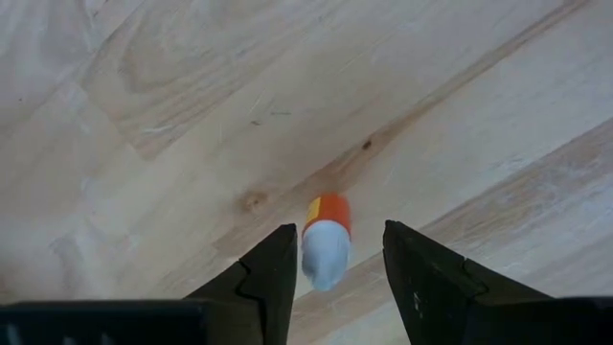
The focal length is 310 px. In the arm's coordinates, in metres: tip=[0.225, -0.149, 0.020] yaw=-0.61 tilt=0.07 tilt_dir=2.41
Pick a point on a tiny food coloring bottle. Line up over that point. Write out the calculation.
Tiny food coloring bottle: pixel (328, 216)
Going straight down, the gripper lands at: (337, 229)
Offset right in the picture ≈ -0.003 m
Offset up in the picture ≈ 0.005 m
Picture right, in the arm's axes = (cos(yaw), sin(yaw)) = (cos(-0.61), sin(-0.61)) = (0.820, -0.573)
Picture up, in the arm's axes = (-sin(yaw), cos(yaw)) = (0.573, 0.820)
Move = offset right × picture right + offset up × picture up = -0.003 × (0.820, -0.573) + 0.005 × (0.573, 0.820) = (0.000, 0.006) m
Target = tip + move = (0.225, -0.149) + (0.000, 0.006) = (0.225, -0.143) m
Distance to move = √(0.000² + 0.006²) = 0.006 m
Lined up before moving (within 0.02 m)? 0.006 < 0.02, so yes
